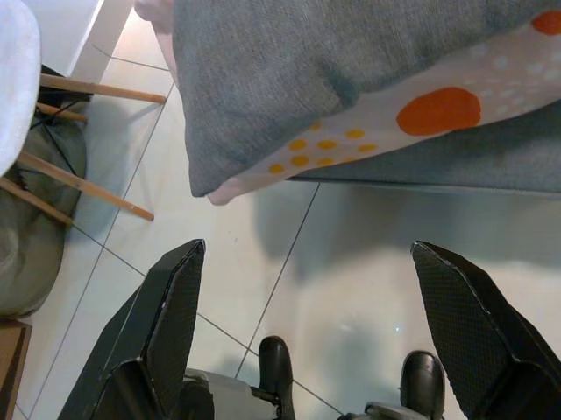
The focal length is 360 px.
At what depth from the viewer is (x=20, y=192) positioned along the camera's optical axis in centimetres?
100.5

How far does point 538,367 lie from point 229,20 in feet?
0.549

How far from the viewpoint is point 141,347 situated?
6.5 centimetres

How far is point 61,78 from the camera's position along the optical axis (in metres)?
0.889

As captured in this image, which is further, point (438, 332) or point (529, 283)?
point (529, 283)

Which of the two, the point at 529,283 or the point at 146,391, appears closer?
the point at 146,391

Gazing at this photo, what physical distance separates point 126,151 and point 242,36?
1.091m

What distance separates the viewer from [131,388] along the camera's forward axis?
65 mm

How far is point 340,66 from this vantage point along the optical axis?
0.161 meters

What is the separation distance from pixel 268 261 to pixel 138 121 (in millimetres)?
668

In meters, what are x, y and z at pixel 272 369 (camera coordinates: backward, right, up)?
(-0.732, -0.010, -0.349)

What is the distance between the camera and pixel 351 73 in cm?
16.6

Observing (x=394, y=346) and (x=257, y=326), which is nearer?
(x=394, y=346)

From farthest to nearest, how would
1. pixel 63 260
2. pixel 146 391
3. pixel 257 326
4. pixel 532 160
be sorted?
pixel 63 260
pixel 257 326
pixel 532 160
pixel 146 391

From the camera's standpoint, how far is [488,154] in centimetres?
29.5

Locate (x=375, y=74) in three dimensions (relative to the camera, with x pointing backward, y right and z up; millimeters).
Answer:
(-169, 47, 62)

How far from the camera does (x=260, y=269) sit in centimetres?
83.0

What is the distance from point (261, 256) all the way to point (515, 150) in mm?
622

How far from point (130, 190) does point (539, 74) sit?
1.073 meters

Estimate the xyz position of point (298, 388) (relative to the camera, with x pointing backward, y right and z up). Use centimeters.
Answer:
(-72.5, 4.4, -38.6)

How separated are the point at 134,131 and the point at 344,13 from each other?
1.123 m

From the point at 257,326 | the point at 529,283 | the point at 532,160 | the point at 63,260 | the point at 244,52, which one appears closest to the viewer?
the point at 244,52

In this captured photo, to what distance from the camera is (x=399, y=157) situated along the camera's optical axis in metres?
0.337
